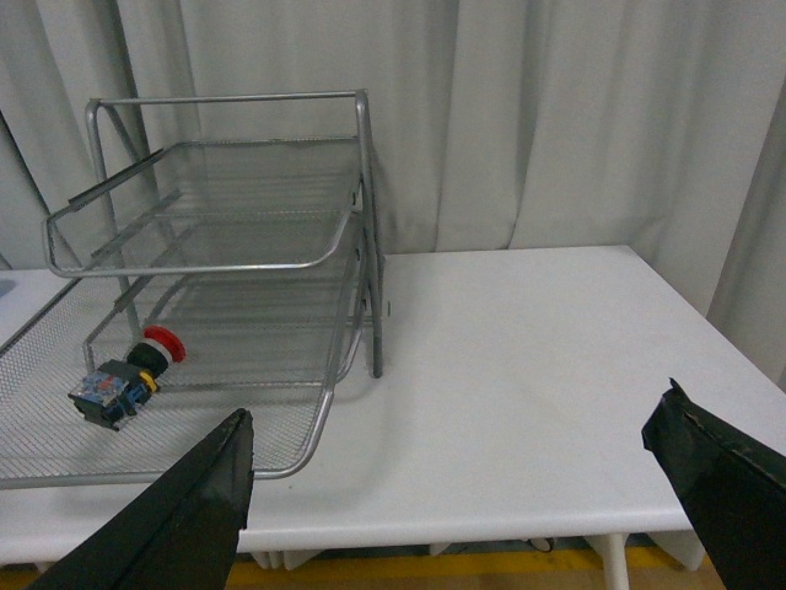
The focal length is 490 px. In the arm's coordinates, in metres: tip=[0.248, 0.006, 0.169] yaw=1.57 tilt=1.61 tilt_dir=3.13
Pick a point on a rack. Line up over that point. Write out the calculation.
Rack: pixel (307, 449)
Going straight down, the gripper lands: below the image
Error right in the image ~ -0.064 m
Error up in the image ~ 0.141 m
Image right, in the arm's axes = (cos(yaw), sin(yaw)) = (cos(1.57), sin(1.57)) = (0.001, 1.000)
Image up, in the arm's axes = (-sin(yaw), cos(yaw)) = (-1.000, 0.001)
Move = error right * image right + error up * image up = -0.064 * (0.001, 1.000) + 0.141 * (-1.000, 0.001) = (-0.141, -0.064) m
Goal = tip + move = (0.248, 0.006) + (-0.141, -0.064) = (0.107, -0.058) m
Distance to move = sqrt((-0.141)**2 + (-0.064)**2) = 0.155 m
Lined up before moving (within 0.02 m)? 0.155 >= 0.02, so no
